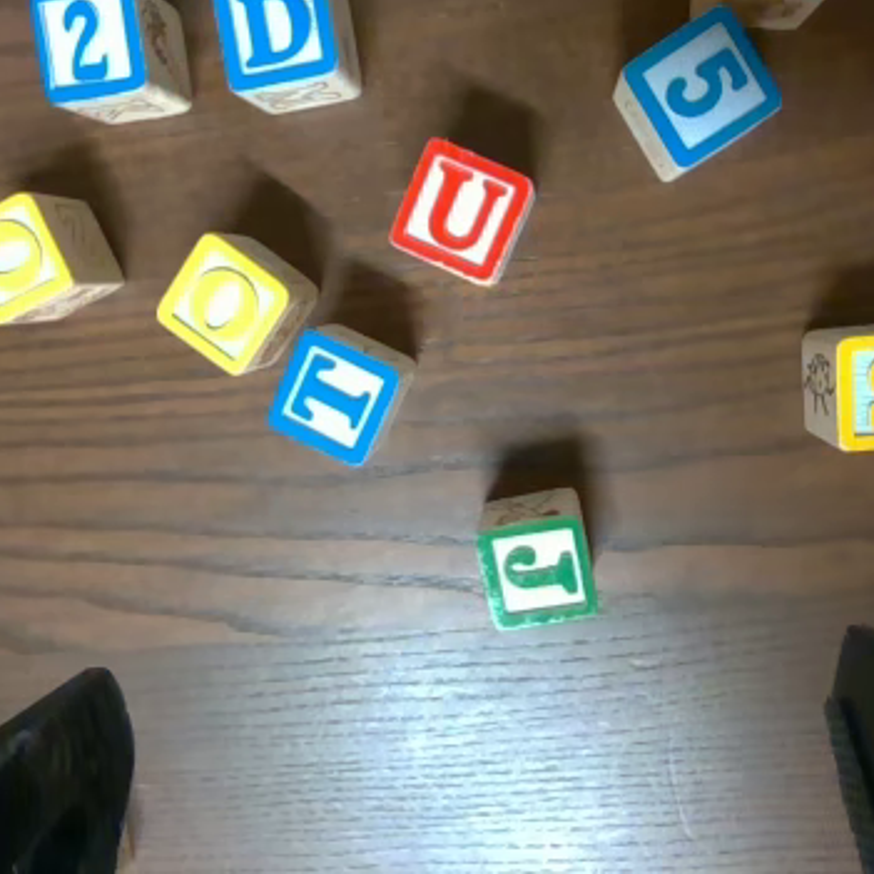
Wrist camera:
[request] Suppose each object is pasted where the other one was. Is the yellow cube at [33, 255] now to the right or left of the red-faced cube at [471, 197]?
[reply] right
[request] If the yellow cube at [33, 255] slides left in the image, does the sideways gap between it and the red-faced cube at [471, 197] get smaller?
[reply] no
